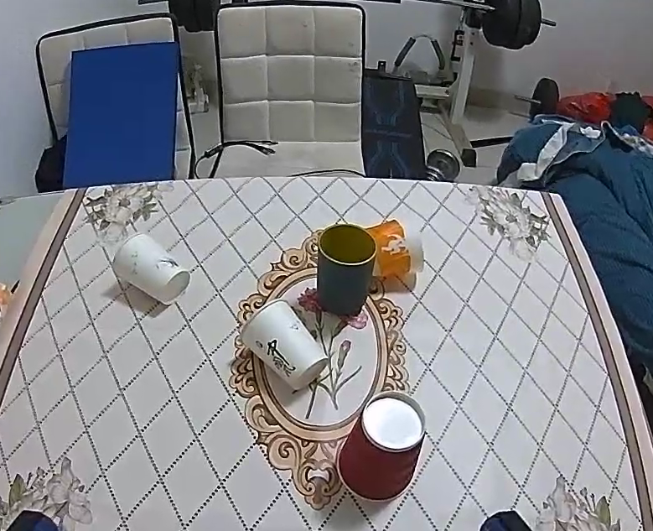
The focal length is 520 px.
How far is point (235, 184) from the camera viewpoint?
0.840m

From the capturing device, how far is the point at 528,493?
50.4 cm

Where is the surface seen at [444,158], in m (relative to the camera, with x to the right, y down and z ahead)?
(0.486, -0.446, 2.053)

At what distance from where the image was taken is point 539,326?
0.672m

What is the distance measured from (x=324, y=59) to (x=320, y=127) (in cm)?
20.7

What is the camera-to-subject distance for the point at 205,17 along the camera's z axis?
183.2 centimetres

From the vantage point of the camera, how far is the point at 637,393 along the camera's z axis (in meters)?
0.607

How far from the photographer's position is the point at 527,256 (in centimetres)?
76.7

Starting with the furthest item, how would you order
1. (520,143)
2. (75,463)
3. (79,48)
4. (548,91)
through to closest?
(548,91)
(520,143)
(79,48)
(75,463)

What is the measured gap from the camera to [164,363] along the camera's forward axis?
592 millimetres

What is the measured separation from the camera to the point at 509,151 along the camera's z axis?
1.871 metres

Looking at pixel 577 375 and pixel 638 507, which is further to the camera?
pixel 577 375

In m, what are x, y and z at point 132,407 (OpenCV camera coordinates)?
(-0.225, 0.160, 0.548)

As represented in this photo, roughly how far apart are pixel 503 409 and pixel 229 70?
1129 mm

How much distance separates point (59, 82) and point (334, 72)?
75.8 cm

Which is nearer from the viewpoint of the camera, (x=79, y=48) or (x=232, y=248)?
(x=232, y=248)

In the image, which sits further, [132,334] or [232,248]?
[232,248]

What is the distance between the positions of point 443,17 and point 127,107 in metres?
1.662

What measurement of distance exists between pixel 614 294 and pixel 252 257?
1120 millimetres

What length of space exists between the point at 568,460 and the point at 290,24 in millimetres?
1196

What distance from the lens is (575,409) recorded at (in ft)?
1.915

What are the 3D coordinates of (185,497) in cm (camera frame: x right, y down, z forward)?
(-14.4, 23.8, 47.8)

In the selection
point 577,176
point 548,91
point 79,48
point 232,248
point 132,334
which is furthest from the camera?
point 548,91
